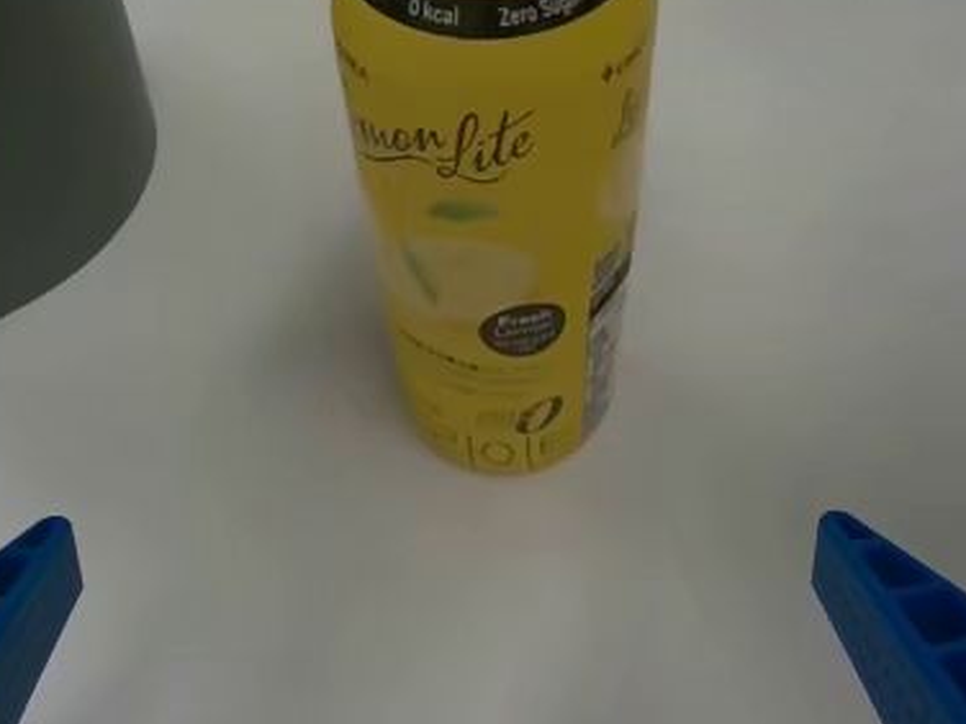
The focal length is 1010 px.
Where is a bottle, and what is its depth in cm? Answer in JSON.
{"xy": [494, 32], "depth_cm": 17.0}
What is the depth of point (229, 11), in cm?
43.9
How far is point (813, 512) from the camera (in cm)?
28.2
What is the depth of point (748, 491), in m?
0.287
